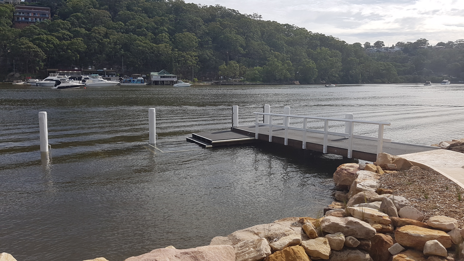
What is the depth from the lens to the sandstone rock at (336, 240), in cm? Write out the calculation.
Opposite edges: (324, 237), (344, 237)
Physical size across the line of sight ≈ 31.0 cm
Apparent size = 344 − 324 = 20 px
Focal length ≈ 340 px
Depth = focal length × physical size / apparent size = 340 × 31.0 / 20 = 527.0 cm
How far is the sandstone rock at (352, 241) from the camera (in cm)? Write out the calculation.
Opposite edges: (344, 242), (360, 242)
Physical size across the line of sight ≈ 24.7 cm
Apparent size = 360 − 344 = 16 px
Depth = focal length × physical size / apparent size = 340 × 24.7 / 16 = 524.9 cm
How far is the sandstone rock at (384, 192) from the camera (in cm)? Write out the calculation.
Opposite edges: (376, 191), (393, 191)
Physical size across the line of sight ≈ 35.2 cm
Apparent size = 393 − 376 = 17 px
Depth = focal length × physical size / apparent size = 340 × 35.2 / 17 = 704.0 cm
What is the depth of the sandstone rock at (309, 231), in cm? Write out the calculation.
Opposite edges: (305, 223), (314, 238)
Physical size across the line of sight ≈ 28.9 cm
Apparent size = √((314 − 305)² + (238 − 223)²) = 17 px
Depth = focal length × physical size / apparent size = 340 × 28.9 / 17 = 578.0 cm
